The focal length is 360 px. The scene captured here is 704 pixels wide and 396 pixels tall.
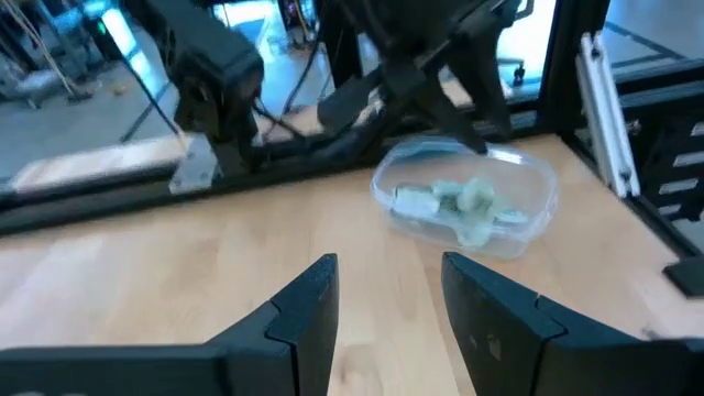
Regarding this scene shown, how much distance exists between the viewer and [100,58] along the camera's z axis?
4.127 metres

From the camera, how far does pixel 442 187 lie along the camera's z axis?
12.81 inches

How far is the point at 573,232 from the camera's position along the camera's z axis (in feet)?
0.987

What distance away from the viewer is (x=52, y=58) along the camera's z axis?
3635 mm

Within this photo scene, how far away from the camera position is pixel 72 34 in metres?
3.856

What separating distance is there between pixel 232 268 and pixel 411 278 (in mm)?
166

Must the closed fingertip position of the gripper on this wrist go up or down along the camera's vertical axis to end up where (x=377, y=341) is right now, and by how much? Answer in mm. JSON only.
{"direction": "down", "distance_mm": 83}

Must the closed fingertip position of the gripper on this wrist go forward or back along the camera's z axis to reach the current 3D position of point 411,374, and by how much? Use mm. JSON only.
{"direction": "forward", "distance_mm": 127}

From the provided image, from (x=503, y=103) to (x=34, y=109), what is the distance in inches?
179.03

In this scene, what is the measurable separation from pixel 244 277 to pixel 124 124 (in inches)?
121.40

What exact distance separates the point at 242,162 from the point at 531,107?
342 millimetres

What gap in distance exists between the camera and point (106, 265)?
1.194 feet

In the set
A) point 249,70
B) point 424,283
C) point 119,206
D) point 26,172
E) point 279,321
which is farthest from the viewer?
point 26,172

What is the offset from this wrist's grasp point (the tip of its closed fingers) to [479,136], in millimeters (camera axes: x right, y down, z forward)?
(81, -67, 153)

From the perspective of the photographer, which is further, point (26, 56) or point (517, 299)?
point (26, 56)

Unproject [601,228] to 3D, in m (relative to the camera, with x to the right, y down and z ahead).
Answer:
(0.209, 0.023, 0.299)

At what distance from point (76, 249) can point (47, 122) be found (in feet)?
12.059

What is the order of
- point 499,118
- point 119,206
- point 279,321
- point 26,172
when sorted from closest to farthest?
1. point 279,321
2. point 499,118
3. point 119,206
4. point 26,172

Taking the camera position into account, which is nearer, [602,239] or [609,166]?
[602,239]

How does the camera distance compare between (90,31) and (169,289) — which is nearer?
(169,289)

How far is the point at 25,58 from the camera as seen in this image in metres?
3.764

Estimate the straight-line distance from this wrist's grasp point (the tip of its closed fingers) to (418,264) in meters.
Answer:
0.201

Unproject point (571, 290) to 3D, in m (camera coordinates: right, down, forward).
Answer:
(0.161, 0.067, 0.263)

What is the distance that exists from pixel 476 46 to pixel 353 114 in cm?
9.5

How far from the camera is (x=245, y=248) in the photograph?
0.350 metres

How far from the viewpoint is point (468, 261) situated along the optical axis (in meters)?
0.097

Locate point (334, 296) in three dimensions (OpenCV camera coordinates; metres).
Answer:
(-0.005, 0.025, 0.093)
